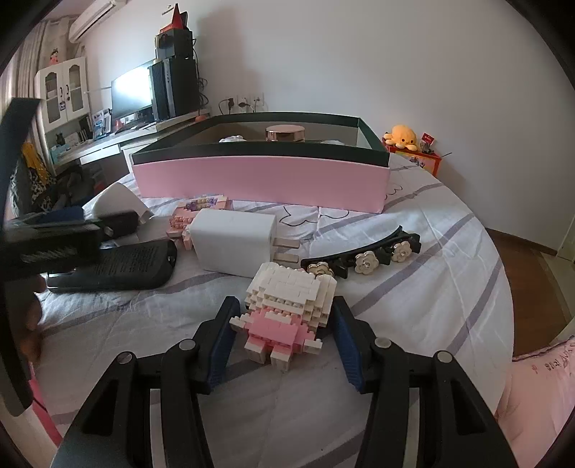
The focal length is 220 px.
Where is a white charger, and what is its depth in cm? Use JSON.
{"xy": [234, 238], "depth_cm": 11.7}
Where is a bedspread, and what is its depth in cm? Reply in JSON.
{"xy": [413, 288], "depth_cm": 11.9}
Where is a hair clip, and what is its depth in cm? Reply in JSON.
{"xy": [363, 259], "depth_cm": 12.8}
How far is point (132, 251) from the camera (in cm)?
14.0
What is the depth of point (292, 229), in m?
0.172
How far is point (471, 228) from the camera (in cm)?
16.7
